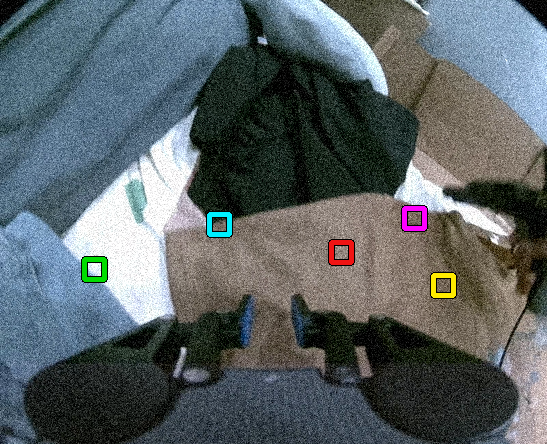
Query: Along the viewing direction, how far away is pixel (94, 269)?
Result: 7.2 inches.
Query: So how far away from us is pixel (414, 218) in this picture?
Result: 10.0 inches.
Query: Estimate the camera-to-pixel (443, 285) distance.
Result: 8.8 inches.
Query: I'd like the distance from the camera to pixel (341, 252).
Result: 8.2 inches.
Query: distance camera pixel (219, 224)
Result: 8.1 inches.
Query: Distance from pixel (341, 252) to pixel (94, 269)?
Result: 8.6 inches.
